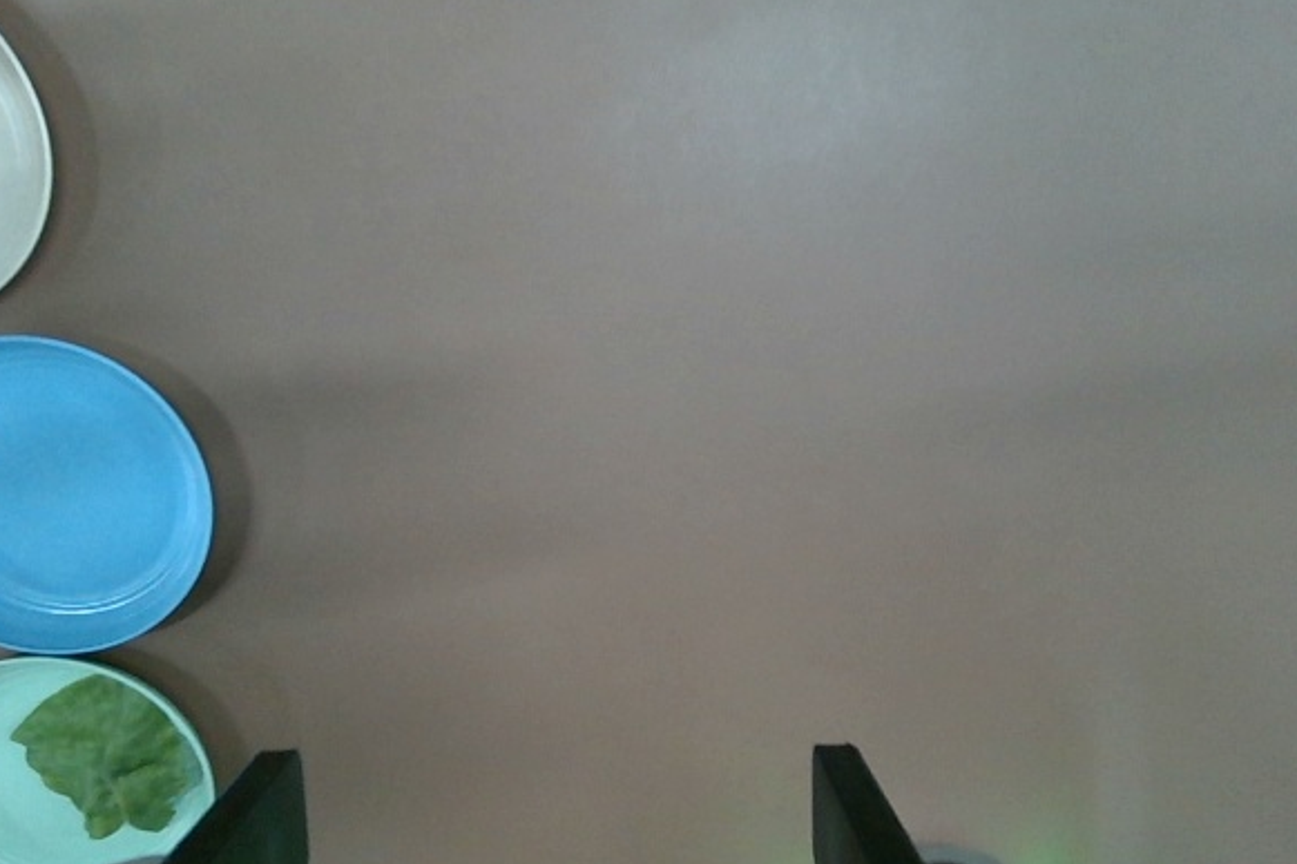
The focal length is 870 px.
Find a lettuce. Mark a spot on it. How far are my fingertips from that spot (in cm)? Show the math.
Where the fingertips would meet: pixel (560, 755), depth: about 16.4 cm
Lettuce: pixel (110, 751), depth: about 55.2 cm
Forward = object depth - fingertip depth = 55.2 - 16.4 = 38.8 cm
Right of the fingertips: about -31.6 cm
Down from the fingertips: about 14.0 cm
Straight-line distance = sqrt(forward^2 + right^2 + down^2) = sqrt(38.8^2 + (-31.6)^2 + 14.0^2) = 52.0 cm
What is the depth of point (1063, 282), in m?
0.555
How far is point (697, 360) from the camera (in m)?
0.547
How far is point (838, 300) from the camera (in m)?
0.545
